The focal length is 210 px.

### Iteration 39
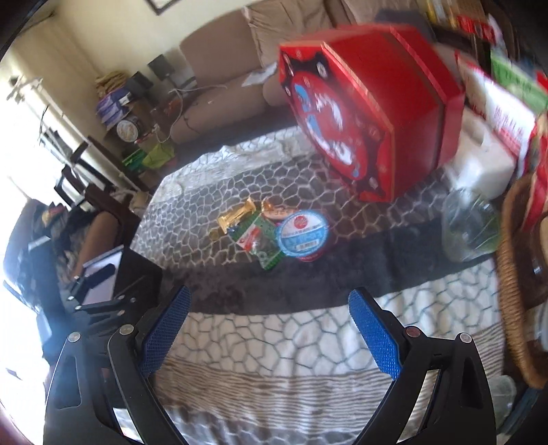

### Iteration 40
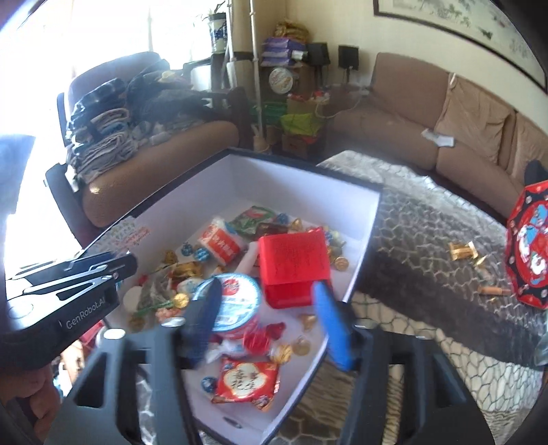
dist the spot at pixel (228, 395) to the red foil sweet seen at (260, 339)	74 mm
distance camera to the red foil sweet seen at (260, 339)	200 mm
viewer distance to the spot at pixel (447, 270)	282 mm
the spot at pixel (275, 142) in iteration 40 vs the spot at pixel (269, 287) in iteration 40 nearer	the spot at pixel (269, 287) in iteration 40
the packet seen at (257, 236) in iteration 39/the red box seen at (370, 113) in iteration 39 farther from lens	the packet
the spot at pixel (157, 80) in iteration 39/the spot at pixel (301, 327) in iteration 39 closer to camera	the spot at pixel (301, 327) in iteration 39
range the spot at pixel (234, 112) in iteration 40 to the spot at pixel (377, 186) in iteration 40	784 mm
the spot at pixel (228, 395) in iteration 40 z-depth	162 mm
